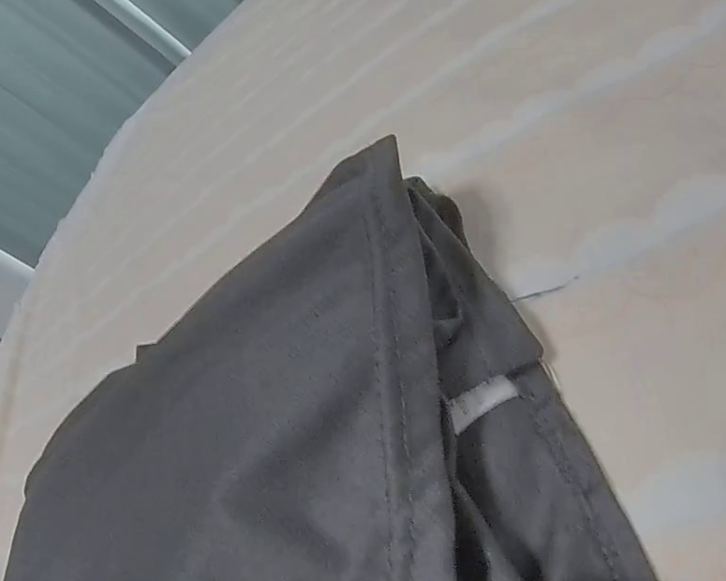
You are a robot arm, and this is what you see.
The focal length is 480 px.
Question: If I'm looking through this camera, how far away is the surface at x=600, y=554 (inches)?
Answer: Depth: 3.7 in.

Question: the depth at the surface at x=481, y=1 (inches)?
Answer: Around 11.2 in.

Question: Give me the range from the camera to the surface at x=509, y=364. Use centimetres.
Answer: Around 13.8 cm.

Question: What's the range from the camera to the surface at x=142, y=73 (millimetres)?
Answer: 1597 mm.

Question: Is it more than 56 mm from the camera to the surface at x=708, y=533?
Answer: yes

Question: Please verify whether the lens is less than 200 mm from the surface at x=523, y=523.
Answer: yes

